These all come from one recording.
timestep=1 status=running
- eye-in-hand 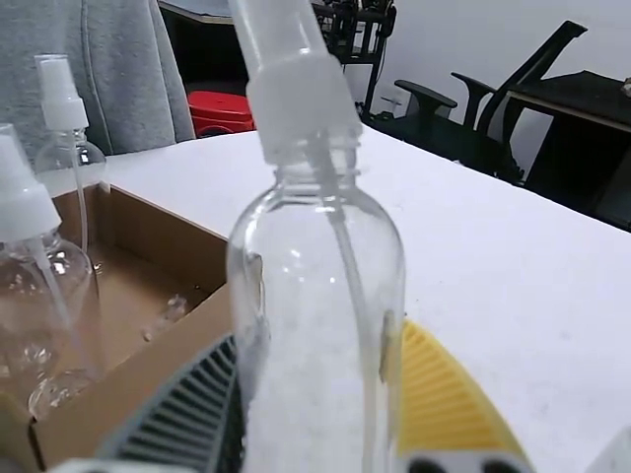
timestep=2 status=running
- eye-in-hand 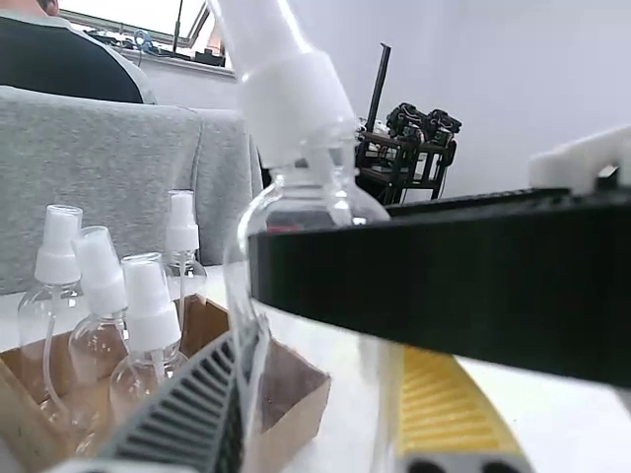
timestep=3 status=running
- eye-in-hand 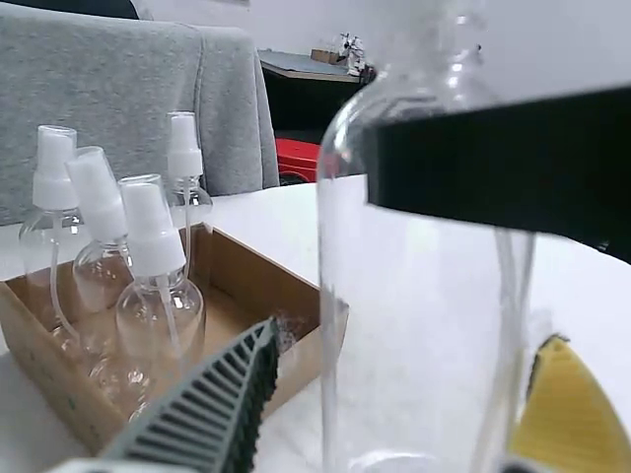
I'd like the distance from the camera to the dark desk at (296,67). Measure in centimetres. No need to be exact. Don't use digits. one hundred seventy-five centimetres
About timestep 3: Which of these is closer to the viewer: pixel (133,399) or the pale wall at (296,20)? pixel (133,399)
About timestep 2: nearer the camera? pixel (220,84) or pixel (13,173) pixel (13,173)
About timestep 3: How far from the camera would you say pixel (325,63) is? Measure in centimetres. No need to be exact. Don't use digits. one hundred ninety-eight centimetres
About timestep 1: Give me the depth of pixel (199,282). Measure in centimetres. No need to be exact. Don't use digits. thirty-one centimetres
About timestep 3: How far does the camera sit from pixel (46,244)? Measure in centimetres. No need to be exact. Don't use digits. twenty-five centimetres
